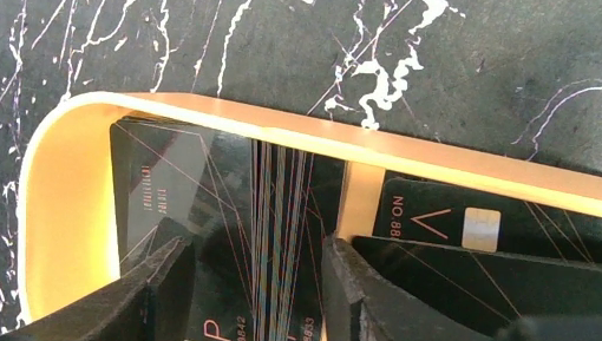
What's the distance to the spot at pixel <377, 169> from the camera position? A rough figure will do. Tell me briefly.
Around 14 cm.

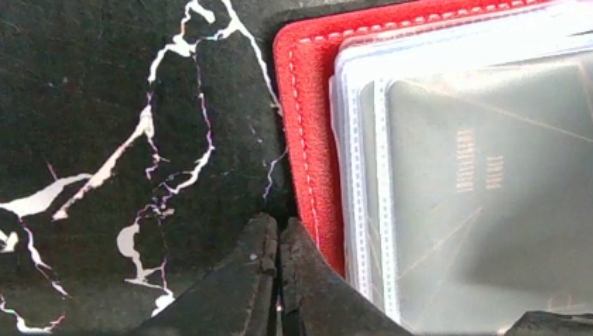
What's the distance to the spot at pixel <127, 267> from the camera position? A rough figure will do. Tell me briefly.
Around 15 cm.

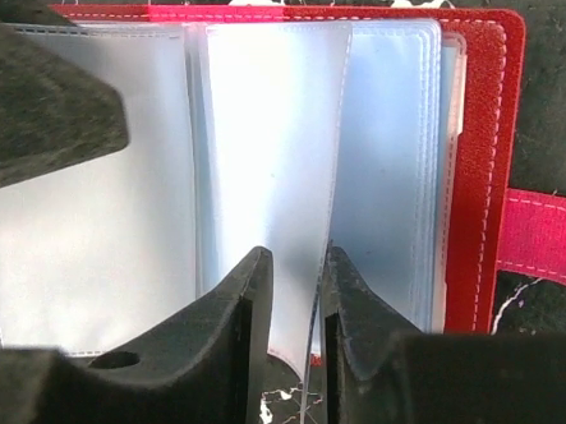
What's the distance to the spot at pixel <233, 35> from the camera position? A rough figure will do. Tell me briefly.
Around 13 cm.

